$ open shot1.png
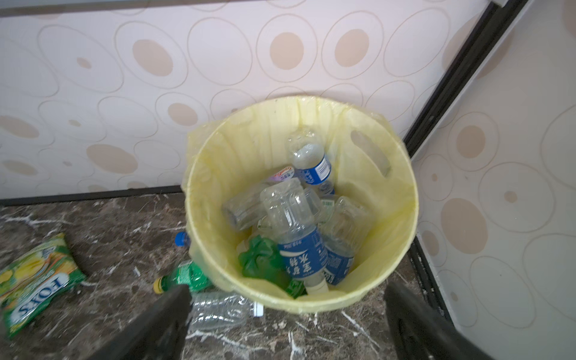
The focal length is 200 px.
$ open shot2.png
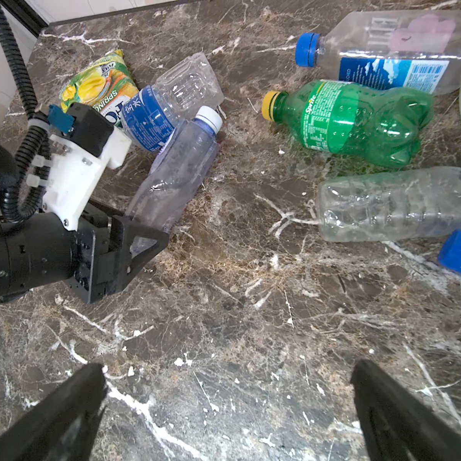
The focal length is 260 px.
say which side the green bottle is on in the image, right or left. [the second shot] Right.
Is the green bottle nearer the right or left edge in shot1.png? Left.
